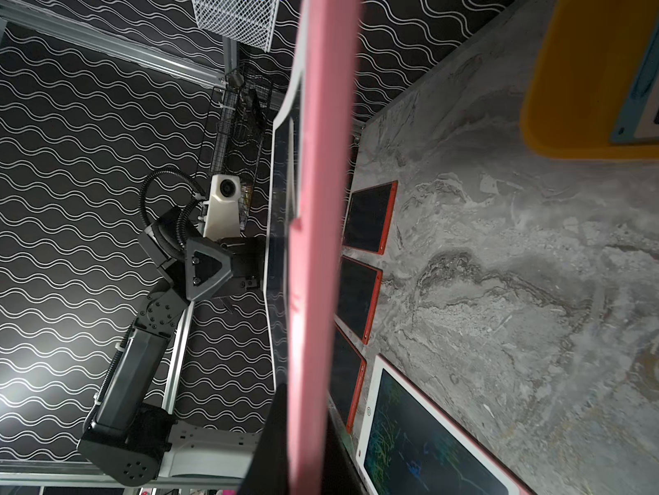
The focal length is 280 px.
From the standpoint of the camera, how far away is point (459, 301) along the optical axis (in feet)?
1.27

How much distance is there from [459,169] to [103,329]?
896mm

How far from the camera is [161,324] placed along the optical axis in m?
0.39

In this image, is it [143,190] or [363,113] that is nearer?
[143,190]

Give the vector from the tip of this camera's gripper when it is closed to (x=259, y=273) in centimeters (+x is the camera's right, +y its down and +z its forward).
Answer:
(-8.0, -1.9, 24.3)

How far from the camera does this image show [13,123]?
600mm

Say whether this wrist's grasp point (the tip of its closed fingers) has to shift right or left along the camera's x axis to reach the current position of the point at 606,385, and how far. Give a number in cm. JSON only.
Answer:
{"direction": "right", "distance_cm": 22.3}

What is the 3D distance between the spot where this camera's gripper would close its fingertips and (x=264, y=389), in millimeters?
853

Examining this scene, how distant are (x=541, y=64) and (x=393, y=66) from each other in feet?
1.27

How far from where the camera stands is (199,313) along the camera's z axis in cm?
76.8

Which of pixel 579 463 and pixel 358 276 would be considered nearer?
pixel 579 463

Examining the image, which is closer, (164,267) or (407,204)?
(164,267)

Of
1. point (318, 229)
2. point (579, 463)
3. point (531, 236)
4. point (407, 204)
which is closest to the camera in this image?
point (318, 229)

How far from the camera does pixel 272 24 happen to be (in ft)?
1.17

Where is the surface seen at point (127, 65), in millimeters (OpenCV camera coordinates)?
(-545, -455, 682)

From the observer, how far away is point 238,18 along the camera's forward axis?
35.2 centimetres

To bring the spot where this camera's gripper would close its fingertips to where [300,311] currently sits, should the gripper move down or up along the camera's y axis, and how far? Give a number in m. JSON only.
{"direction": "up", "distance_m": 0.038}

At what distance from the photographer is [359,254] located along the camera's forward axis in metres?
0.70

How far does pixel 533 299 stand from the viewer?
303 millimetres

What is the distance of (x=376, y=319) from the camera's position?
572mm

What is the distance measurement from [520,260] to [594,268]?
0.209 feet

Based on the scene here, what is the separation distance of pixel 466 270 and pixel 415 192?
18.9 centimetres

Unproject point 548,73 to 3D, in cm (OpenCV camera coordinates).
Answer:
(19.3, -14.5, 26.6)

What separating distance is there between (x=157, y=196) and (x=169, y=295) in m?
0.47

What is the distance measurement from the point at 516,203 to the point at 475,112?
161 mm

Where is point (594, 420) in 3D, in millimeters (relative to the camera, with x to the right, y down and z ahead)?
(207, 127, 243)

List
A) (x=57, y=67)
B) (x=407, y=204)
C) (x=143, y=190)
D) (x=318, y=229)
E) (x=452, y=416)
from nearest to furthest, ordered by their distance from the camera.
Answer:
1. (x=318, y=229)
2. (x=452, y=416)
3. (x=143, y=190)
4. (x=407, y=204)
5. (x=57, y=67)
